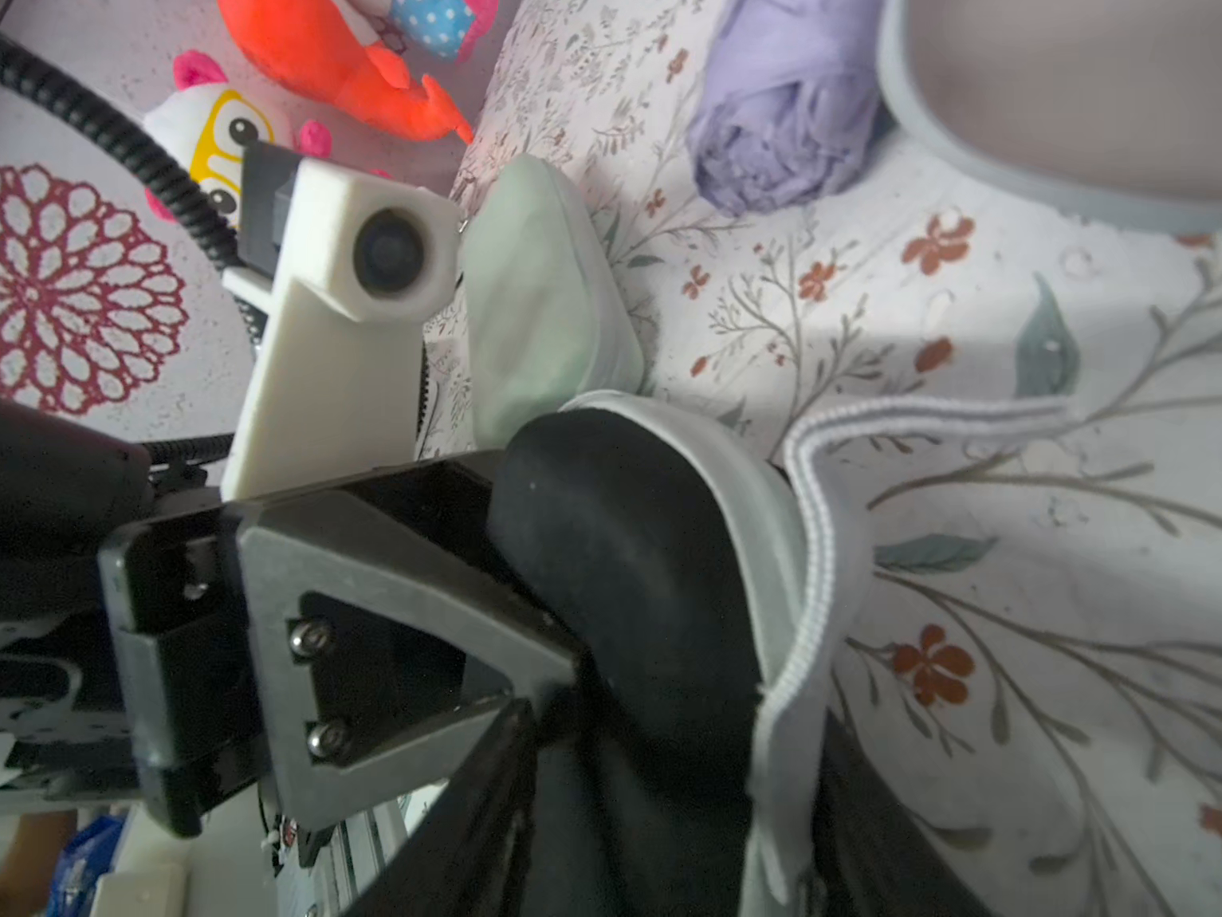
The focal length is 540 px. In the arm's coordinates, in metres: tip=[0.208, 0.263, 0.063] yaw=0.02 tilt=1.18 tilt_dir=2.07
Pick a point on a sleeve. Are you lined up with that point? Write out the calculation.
Sleeve: at (635, 589)
Spot straight below the gripper: (667, 734)
Offset right in the image ≈ 0.011 m (as if seen from straight overhead; perspective puts the point's pixel left of the landing spot)
Offset up in the image ≈ 0.019 m
Image right, in the arm's axes = (cos(yaw), sin(yaw)) = (cos(0.02), sin(0.02)) = (1.000, 0.020)
Image up, in the arm's axes = (-sin(yaw), cos(yaw)) = (-0.020, 1.000)
Move = offset right × image right + offset up × image up = 0.011 × (1.000, 0.020) + 0.019 × (-0.020, 1.000) = (0.011, 0.019) m
New position = tip + move = (0.208, 0.263) + (0.011, 0.019) = (0.219, 0.282) m
Distance to move = √(0.011² + 0.019²) = 0.022 m
Lined up (within 0.02 m)? 0.022 ≥ 0.02, so no
